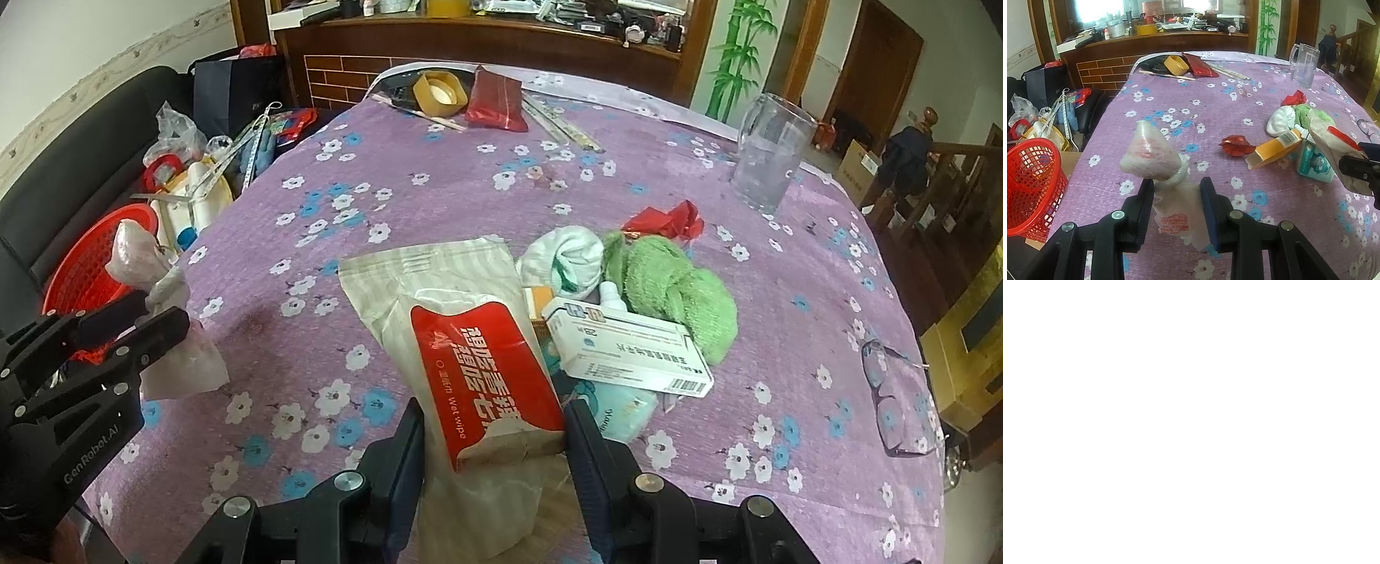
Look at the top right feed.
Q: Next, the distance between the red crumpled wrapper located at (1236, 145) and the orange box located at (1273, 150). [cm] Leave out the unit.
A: 5.6
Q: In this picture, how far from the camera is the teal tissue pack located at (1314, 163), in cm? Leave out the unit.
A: 20.6
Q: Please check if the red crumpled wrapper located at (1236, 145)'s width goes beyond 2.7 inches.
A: No.
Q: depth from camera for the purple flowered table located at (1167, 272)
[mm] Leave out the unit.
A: 145
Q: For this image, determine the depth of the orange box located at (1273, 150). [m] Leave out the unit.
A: 0.213
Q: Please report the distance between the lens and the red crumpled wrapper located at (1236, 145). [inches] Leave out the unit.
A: 8.9
